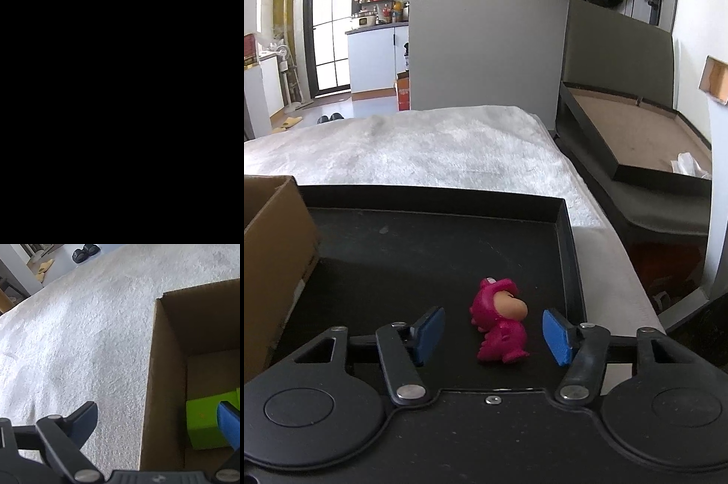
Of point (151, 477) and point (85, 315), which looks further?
point (85, 315)

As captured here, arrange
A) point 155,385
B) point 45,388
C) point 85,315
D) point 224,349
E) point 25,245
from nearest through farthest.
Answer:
point 155,385, point 224,349, point 45,388, point 85,315, point 25,245

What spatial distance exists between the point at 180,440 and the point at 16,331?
1.819 feet

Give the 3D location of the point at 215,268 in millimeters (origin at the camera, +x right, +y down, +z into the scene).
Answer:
(157, -161, 360)

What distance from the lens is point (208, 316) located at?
0.700 feet

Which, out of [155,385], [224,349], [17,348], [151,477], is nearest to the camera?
[151,477]

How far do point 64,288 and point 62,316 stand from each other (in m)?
0.133

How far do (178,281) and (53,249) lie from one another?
2715mm

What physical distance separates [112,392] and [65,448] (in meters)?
0.229

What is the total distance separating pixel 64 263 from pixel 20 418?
2.026 m

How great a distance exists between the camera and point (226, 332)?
0.225 meters

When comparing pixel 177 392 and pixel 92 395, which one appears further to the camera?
pixel 92 395

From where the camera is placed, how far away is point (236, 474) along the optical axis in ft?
0.186

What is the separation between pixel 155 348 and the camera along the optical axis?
184 mm

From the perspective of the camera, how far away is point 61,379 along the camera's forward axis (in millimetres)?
375

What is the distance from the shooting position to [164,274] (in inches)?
16.62

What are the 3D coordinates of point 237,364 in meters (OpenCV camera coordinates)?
(0.121, 0.002, 0.229)

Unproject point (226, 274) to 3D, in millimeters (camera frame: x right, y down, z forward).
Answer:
(168, -143, 339)

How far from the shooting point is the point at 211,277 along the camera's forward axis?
352 mm

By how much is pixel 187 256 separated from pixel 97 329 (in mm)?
222

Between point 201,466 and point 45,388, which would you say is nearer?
point 201,466

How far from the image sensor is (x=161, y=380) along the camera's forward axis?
18.4 cm

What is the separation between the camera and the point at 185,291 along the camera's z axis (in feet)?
0.650
